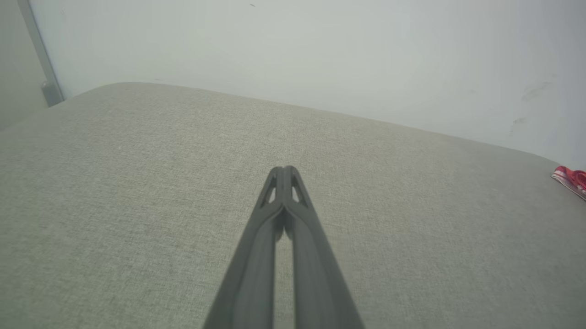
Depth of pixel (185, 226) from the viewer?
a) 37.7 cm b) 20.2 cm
b
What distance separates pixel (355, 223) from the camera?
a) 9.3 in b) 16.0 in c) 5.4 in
a
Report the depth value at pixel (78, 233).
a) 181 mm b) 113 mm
a
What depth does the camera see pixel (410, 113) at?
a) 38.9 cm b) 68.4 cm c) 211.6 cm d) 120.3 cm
b
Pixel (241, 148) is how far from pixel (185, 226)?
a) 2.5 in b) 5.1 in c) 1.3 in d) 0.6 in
b
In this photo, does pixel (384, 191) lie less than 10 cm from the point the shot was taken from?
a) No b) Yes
a
